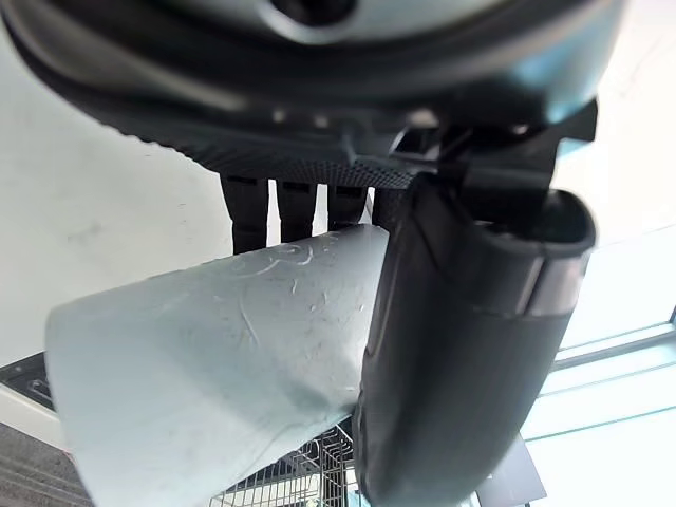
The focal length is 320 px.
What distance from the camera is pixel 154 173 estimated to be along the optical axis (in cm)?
27.2

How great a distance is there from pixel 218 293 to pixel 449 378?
62 millimetres

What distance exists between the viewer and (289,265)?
0.10 metres

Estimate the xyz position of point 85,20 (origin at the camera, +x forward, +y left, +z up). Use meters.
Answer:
(0.042, 0.036, 0.033)

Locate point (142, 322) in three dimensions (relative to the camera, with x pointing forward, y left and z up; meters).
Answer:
(0.076, 0.049, -0.013)

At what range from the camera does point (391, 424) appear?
6.1cm

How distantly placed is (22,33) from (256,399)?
7.7cm

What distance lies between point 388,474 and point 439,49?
7.5 cm

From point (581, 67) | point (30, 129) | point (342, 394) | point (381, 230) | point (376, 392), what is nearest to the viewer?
point (581, 67)

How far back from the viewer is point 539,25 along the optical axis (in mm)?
41

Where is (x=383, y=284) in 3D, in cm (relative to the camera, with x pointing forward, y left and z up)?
(6.2, -0.6, -0.4)

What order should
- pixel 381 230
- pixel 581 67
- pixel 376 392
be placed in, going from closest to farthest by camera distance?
1. pixel 581 67
2. pixel 376 392
3. pixel 381 230

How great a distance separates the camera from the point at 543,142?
51 mm

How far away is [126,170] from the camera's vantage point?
10.63 inches

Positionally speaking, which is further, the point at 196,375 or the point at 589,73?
the point at 196,375

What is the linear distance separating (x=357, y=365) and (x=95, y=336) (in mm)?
62

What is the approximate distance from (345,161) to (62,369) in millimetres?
74

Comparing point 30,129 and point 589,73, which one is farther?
point 30,129

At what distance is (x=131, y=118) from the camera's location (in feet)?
0.18

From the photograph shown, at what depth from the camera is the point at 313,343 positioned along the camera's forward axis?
0.09 m

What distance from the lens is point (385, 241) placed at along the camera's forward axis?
0.11m

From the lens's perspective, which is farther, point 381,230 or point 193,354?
point 381,230

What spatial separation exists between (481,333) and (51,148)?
350 millimetres
